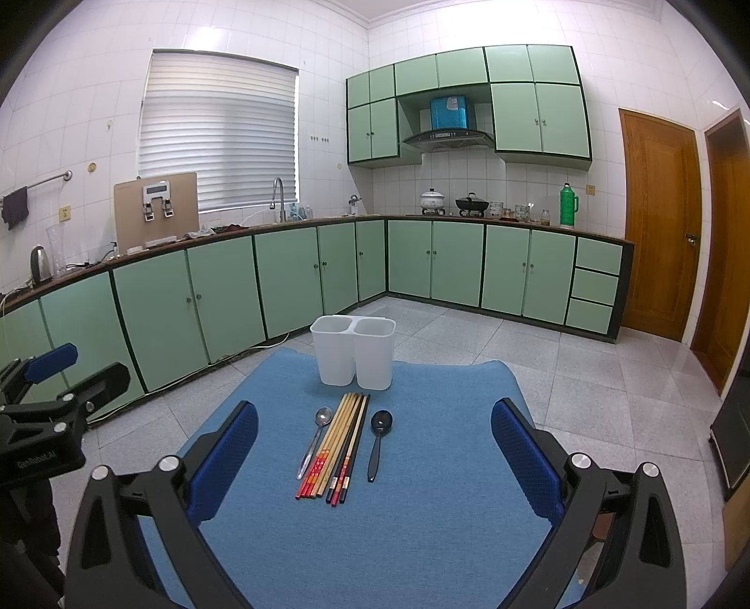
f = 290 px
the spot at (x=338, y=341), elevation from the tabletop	10.6cm
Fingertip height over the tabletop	24.4cm
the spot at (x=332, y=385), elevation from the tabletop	0.0cm
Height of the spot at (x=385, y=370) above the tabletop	4.5cm
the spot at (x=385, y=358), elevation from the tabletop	7.2cm
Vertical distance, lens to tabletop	32.5cm
